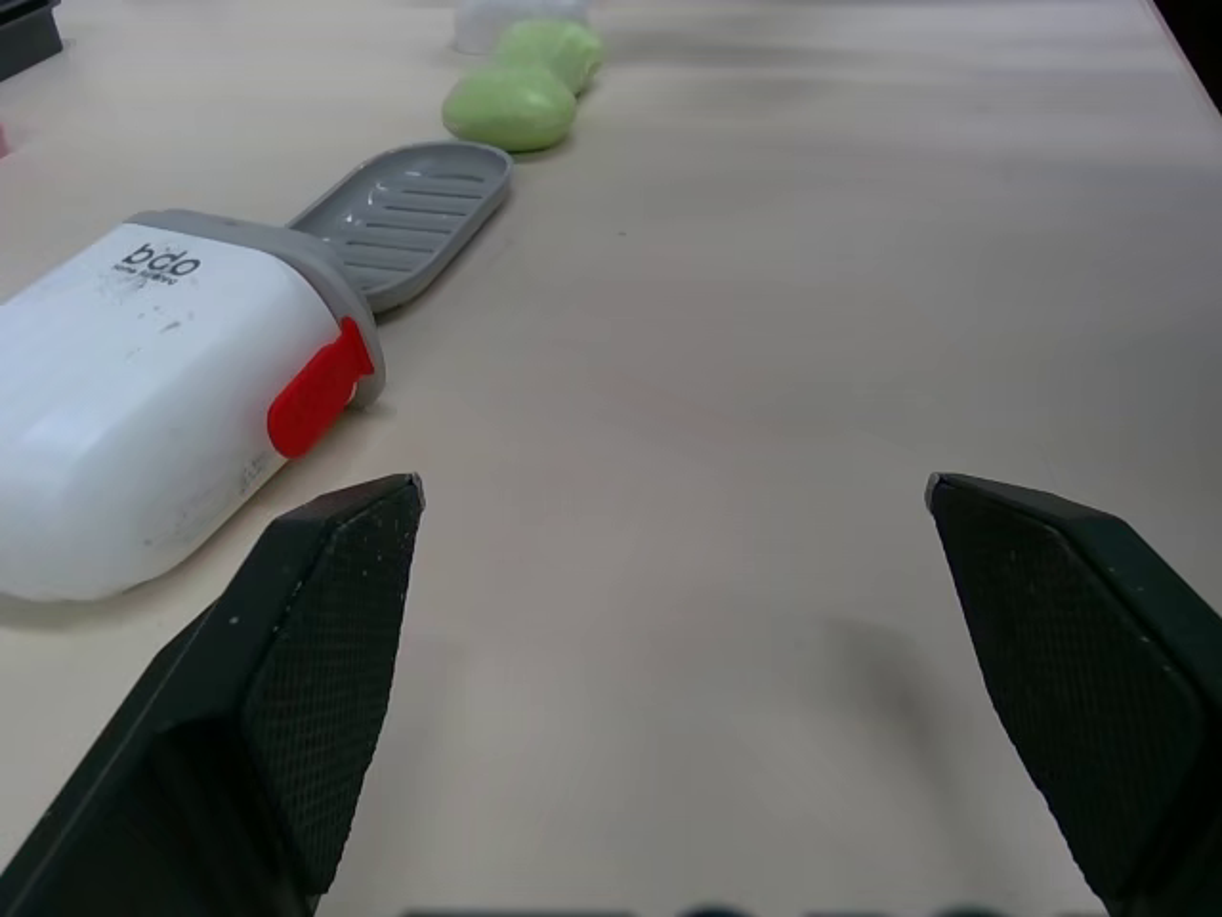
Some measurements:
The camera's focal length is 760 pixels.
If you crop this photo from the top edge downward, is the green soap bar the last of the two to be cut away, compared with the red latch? no
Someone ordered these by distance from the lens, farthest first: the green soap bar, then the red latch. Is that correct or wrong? correct
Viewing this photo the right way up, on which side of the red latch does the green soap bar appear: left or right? right
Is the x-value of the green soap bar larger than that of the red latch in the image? yes
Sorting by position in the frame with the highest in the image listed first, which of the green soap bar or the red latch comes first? the green soap bar
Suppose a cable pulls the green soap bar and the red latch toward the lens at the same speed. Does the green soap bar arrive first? no
